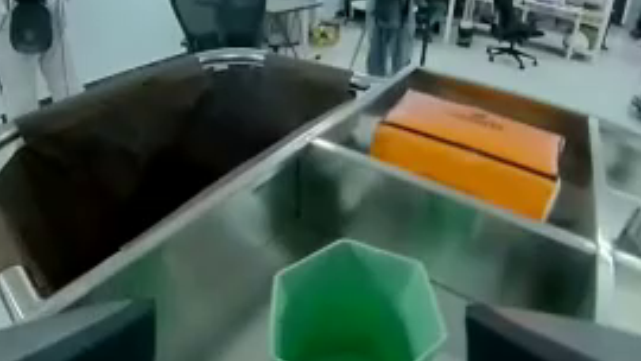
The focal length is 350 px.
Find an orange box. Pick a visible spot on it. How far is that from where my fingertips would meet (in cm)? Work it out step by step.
Where the fingertips would meet: at (284, 303), depth: about 10.7 cm
Orange box: at (490, 157), depth: about 25.4 cm
Ahead = object depth - fingertip depth = 25.4 - 10.7 = 14.7 cm
Right of the fingertips: about 14.8 cm
Down from the fingertips: about -3.6 cm
Distance = sqrt(ahead^2 + right^2 + down^2) = sqrt(14.7^2 + 14.8^2 + (-3.6)^2) = 21.2 cm
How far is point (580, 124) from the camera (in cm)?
30.9
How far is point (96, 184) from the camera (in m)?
0.442
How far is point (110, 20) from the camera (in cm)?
288.8
